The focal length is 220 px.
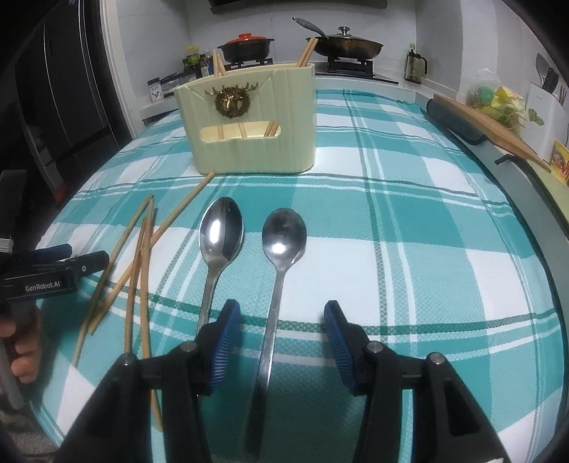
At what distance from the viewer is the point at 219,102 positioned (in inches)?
7.30

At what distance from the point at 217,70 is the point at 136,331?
35.5 centimetres

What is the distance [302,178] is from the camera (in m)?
0.238

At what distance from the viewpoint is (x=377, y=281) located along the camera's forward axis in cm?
14.9

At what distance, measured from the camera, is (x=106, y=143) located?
27.02 inches

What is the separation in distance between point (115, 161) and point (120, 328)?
1.544 feet

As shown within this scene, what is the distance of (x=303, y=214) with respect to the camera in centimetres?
20.1

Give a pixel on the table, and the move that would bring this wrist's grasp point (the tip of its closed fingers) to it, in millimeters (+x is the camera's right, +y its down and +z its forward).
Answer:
(409,228), offset (119, -53, 49)

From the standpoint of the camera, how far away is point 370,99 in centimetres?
49.6

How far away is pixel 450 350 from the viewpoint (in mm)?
104

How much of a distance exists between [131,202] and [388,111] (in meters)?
0.581

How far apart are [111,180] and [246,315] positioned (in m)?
0.405

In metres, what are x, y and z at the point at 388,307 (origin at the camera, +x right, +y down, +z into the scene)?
(0.075, 0.042, 0.135)

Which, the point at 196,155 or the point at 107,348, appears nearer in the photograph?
the point at 107,348

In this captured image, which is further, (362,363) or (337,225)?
(337,225)

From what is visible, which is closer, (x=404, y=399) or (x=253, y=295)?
(x=404, y=399)

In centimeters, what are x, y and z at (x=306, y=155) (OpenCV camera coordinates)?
(2.9, -10.5, 23.5)

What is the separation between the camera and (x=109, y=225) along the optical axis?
0.745ft
